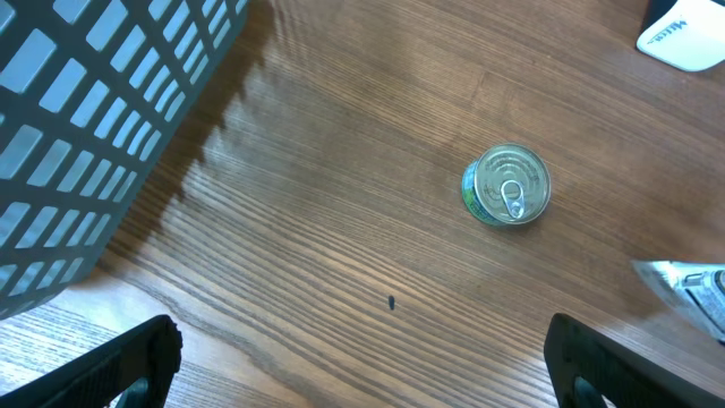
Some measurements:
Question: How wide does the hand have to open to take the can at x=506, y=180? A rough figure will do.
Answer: Roughly 8 centimeters.

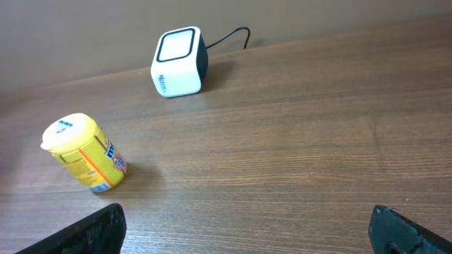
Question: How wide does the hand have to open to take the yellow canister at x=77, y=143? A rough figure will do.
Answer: Roughly 6 centimeters.

